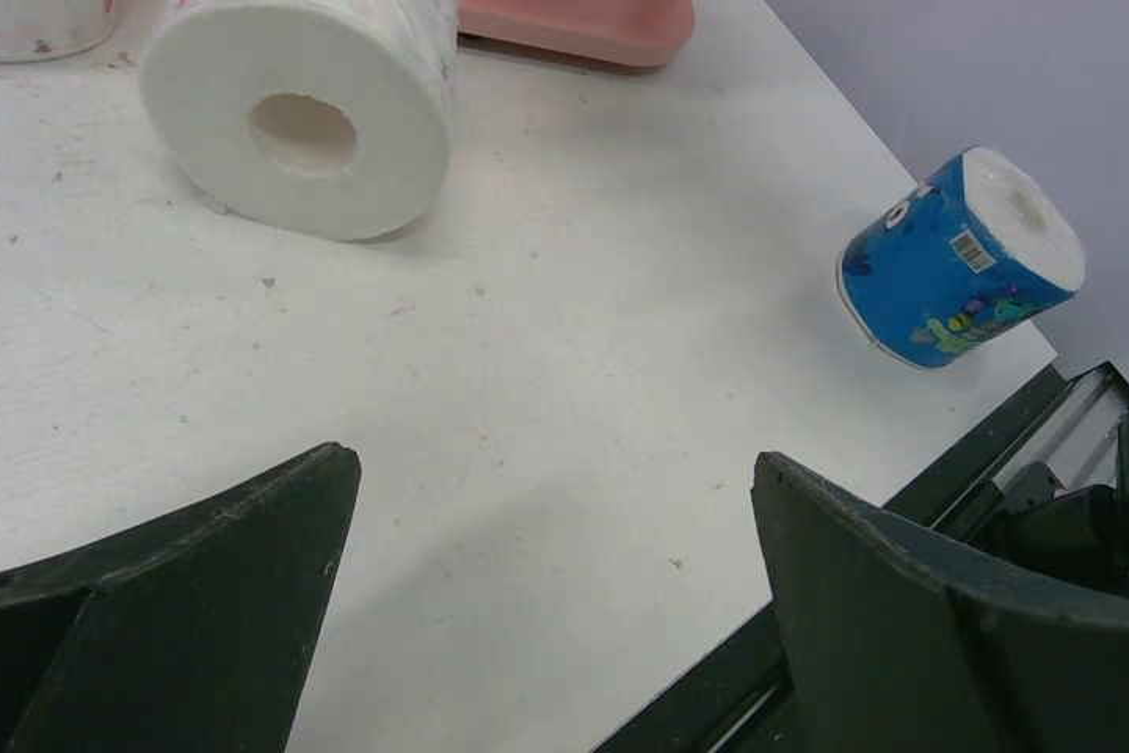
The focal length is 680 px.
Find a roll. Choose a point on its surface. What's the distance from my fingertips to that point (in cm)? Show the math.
Where the fingertips would meet: at (551, 462), depth ≈ 14.9 cm
Roll: at (294, 87), depth ≈ 23.6 cm
Forward = object depth - fingertip depth = 23.6 - 14.9 = 8.7 cm
Right of the fingertips ≈ -9.3 cm
Down from the fingertips ≈ -12.1 cm
Straight-line distance = √(forward² + right² + down²) = √(8.7² + (-9.3)² + (-12.1)²) = 17.6 cm
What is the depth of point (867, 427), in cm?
40.7
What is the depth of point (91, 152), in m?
0.273
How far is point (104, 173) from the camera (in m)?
0.271
